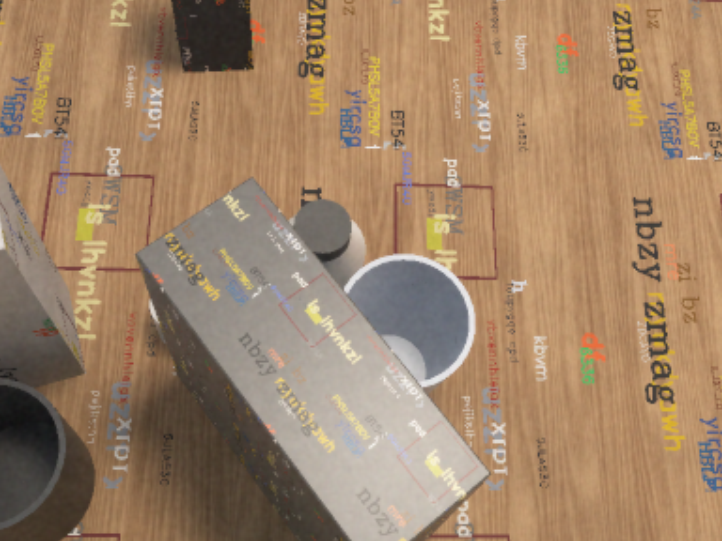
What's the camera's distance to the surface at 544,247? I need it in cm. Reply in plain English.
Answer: The camera is 68.9 cm from the surface at 544,247.
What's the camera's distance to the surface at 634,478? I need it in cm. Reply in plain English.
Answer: The camera is 64.4 cm from the surface at 634,478.
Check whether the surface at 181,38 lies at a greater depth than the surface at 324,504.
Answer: Yes.
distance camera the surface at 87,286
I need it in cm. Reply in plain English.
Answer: Its depth is about 66.3 cm.
